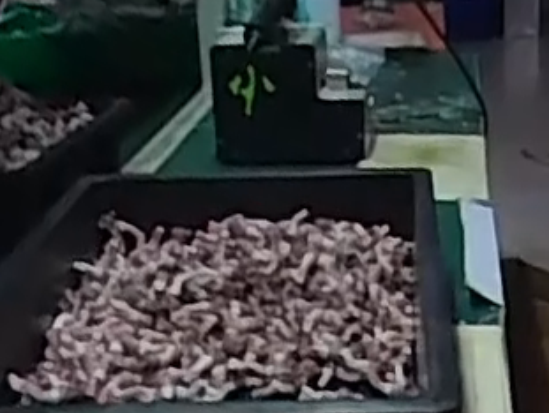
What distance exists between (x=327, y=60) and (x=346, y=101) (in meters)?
0.07

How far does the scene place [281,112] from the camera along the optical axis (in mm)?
1268

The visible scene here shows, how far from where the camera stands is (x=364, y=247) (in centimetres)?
83.3

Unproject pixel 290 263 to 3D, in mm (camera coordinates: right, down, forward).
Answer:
(12, 43, 800)

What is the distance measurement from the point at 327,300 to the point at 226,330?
0.248 ft

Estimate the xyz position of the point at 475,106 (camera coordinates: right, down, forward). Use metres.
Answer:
(0.283, -0.140, 1.505)

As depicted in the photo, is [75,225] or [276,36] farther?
[276,36]

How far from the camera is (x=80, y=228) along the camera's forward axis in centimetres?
94.4

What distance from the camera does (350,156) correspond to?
49.39 inches

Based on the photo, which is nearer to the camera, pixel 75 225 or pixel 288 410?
pixel 288 410

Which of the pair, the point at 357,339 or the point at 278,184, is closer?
the point at 357,339

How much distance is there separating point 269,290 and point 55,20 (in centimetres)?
117.1

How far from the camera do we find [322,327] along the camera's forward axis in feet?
2.48

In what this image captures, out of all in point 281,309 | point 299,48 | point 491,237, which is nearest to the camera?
point 281,309

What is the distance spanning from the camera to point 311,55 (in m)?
1.24

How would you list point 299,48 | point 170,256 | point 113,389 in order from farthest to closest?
point 299,48 > point 170,256 > point 113,389

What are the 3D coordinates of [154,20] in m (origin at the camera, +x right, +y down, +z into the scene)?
(-0.192, -0.298, 1.767)

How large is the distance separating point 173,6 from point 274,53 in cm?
63.1

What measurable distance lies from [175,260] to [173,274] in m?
0.03

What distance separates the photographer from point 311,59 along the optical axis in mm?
1237

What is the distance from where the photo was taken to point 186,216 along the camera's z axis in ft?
3.12

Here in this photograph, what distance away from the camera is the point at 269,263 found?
805 mm

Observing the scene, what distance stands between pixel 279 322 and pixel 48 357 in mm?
166
